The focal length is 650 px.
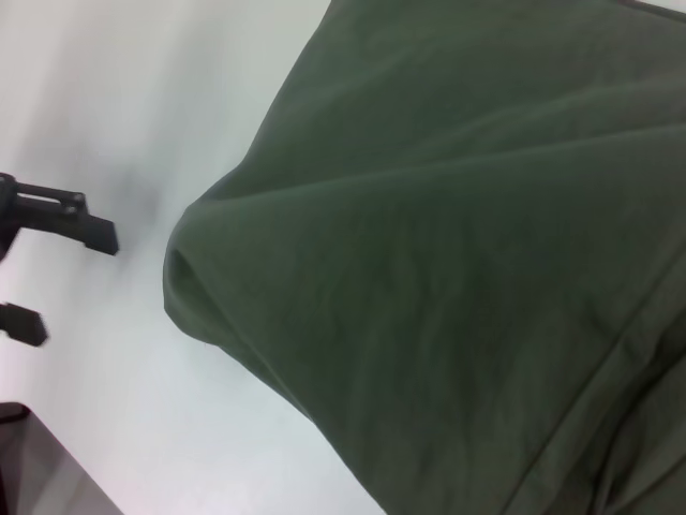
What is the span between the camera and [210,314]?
31.9 centimetres

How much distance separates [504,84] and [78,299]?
0.303 meters

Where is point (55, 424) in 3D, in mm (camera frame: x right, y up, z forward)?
(-190, -106, 423)

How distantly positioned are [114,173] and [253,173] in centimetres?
13.7

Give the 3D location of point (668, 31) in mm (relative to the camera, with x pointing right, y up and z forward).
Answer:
(123, 88, 254)

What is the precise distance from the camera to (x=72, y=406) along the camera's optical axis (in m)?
0.417

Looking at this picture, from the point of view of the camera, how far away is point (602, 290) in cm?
24.3

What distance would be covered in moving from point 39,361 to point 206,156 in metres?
0.190

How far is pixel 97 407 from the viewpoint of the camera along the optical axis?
0.404 meters

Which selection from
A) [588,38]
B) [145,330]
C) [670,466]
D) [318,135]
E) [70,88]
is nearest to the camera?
[670,466]

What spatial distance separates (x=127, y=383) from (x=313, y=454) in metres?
0.141

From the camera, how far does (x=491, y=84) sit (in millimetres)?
292

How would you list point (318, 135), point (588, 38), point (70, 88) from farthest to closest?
1. point (70, 88)
2. point (318, 135)
3. point (588, 38)

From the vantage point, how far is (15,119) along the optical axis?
1.661 feet

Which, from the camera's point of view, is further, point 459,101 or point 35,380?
point 35,380

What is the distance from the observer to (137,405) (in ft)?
1.262

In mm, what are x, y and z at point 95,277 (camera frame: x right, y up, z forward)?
(-165, -12, 424)

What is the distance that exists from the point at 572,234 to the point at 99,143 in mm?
327

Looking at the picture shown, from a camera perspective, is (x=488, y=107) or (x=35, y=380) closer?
(x=488, y=107)

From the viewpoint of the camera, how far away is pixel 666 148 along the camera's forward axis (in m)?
0.242

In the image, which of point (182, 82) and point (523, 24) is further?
point (182, 82)

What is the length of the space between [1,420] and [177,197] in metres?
0.556

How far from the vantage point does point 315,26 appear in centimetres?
35.3
